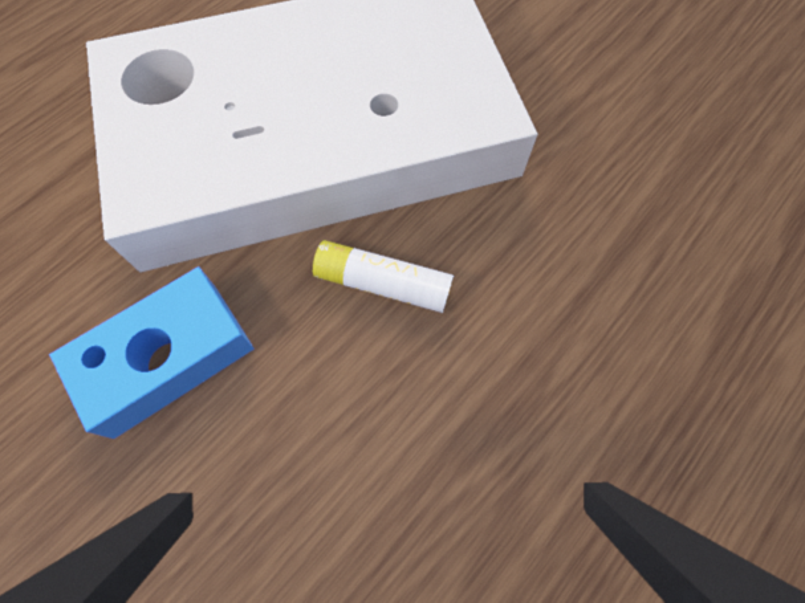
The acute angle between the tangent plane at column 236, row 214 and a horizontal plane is 89 deg.
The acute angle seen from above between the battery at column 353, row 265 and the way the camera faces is 74 deg.
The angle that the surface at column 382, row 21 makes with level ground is 0 deg.
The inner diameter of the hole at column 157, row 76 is 37 mm.
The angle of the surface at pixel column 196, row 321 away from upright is 90 deg.
